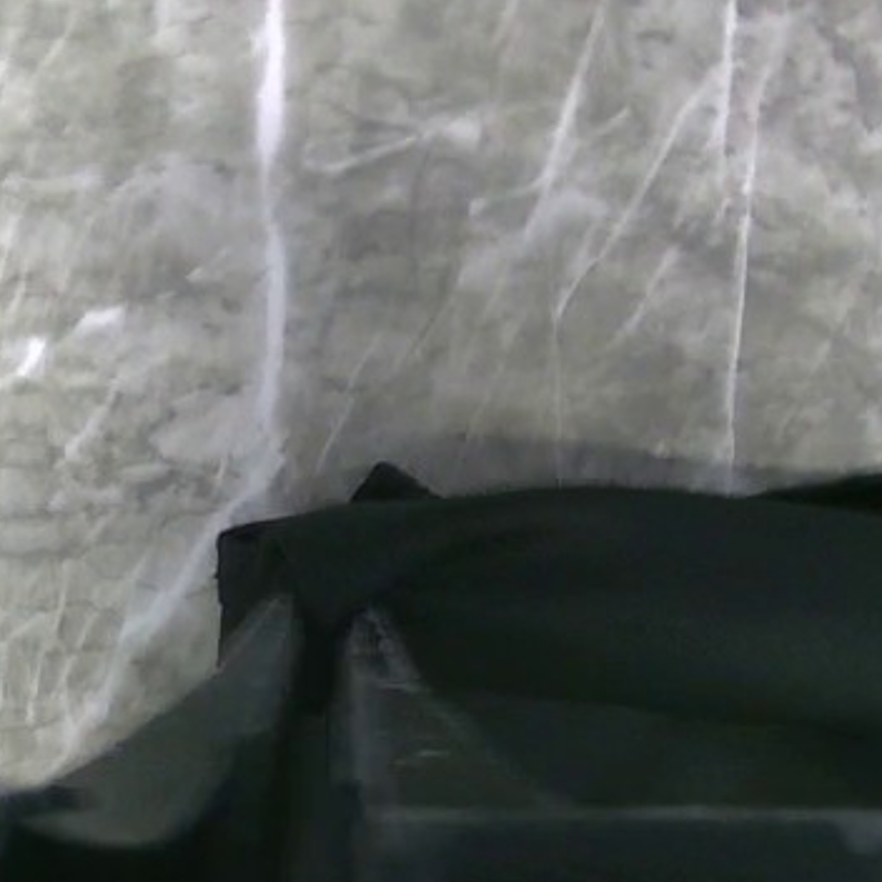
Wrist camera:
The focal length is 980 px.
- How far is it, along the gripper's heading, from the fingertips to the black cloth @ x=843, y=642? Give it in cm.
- 2.2 cm
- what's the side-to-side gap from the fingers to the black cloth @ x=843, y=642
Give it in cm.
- 10.1 cm to the right
